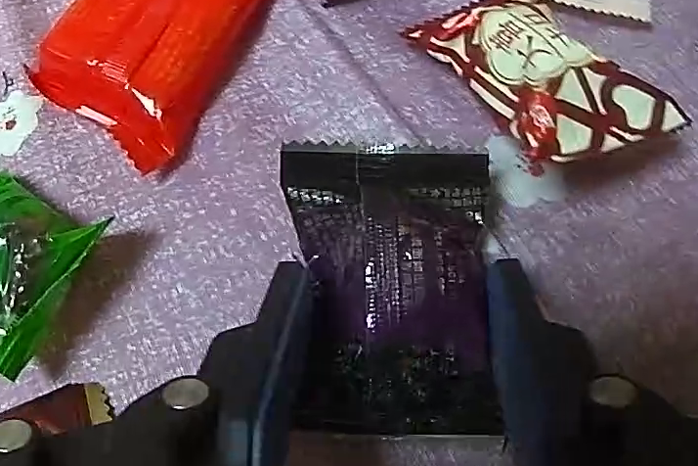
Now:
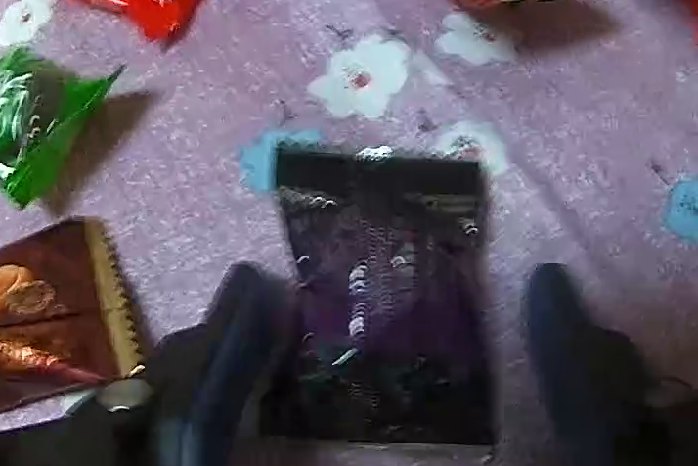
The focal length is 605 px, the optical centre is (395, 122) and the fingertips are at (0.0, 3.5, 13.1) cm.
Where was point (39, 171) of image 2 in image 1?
[29, 341]
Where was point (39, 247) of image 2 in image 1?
[37, 413]
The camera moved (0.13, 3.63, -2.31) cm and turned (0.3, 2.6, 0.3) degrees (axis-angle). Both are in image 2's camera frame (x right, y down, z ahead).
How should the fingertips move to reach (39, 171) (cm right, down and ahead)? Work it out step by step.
Match in image 1: (29, 341)
Lens distortion: too large to triangulate
Depth by eye ≈ 12.8 cm
Right of the camera ≈ -8.6 cm
Down from the camera ≈ 1.2 cm
Offset = (right, down, depth) − fingertips = (-8.6, 1.2, 12.8) − (0.0, 3.5, 13.1) = (-8.6, -2.3, -0.3) cm
Between the fingers? no
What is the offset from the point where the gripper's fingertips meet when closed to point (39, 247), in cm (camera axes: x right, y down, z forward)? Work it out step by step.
Match in image 1: (37, 413)
Lens distortion: too large to triangulate
Depth by eye ≈ 12.0 cm
Right of the camera ≈ -8.2 cm
Down from the camera ≈ 2.9 cm
Offset = (right, down, depth) − fingertips = (-8.2, 2.9, 12.0) − (0.0, 3.5, 13.1) = (-8.2, -0.6, -1.1) cm
Between the fingers? no
